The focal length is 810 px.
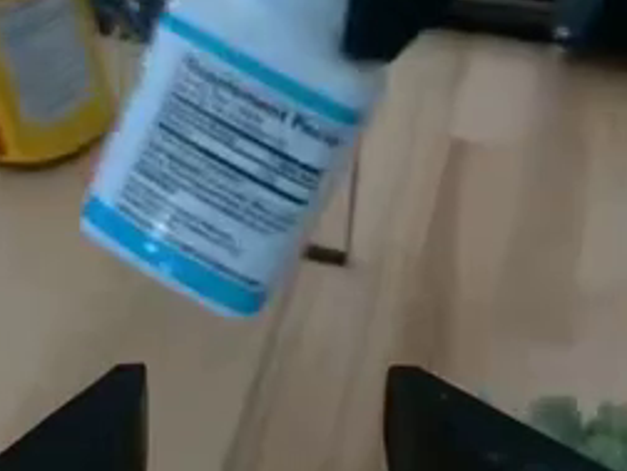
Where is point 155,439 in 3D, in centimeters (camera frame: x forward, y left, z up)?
(28.3, 5.7, -7.4)

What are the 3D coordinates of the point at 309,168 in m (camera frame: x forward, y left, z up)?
(0.171, 0.001, 0.014)

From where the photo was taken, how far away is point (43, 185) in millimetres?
359

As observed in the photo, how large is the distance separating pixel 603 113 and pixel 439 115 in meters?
0.114

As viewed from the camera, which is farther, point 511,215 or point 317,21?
point 511,215

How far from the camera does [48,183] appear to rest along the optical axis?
0.360 metres

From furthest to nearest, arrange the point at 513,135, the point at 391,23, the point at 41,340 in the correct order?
the point at 513,135 → the point at 41,340 → the point at 391,23

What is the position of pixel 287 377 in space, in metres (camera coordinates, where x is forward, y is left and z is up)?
(0.468, 0.016, -0.082)

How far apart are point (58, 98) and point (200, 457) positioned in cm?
16.4

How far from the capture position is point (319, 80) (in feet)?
0.537

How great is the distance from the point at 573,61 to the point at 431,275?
0.235 meters

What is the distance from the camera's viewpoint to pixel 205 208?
0.175 meters

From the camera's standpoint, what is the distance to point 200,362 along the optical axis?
0.304 m

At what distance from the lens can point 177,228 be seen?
0.178 m

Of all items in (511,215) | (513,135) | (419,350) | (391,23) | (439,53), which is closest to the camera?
(391,23)

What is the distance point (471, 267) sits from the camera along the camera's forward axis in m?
0.520

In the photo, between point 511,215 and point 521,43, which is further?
point 521,43

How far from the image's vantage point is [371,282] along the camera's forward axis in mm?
512

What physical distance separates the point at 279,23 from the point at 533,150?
1.479 ft

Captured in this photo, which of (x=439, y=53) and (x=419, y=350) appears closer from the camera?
(x=419, y=350)

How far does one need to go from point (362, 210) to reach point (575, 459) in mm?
471

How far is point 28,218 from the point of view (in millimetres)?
347

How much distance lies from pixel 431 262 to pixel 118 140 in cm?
36.6
